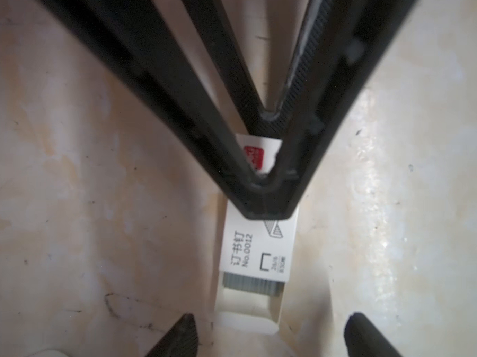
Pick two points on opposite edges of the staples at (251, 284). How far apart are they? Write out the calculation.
True span ≈ 2.7 cm
Opposite edges: (222, 279), (283, 290)
Span in the image = √((283 - 222)² + (290 - 279)²) = 62 px
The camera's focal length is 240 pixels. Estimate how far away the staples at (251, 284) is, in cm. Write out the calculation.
Depth = focal length · true span / span in the image = 240 · 2.7 / 62 = 10.5 cm
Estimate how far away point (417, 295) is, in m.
0.114
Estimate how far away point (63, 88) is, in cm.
11.2
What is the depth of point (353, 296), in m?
0.114
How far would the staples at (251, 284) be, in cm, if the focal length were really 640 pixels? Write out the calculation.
Depth = focal length · true span / span in the image = 640 · 2.7 / 62 = 27.9 cm
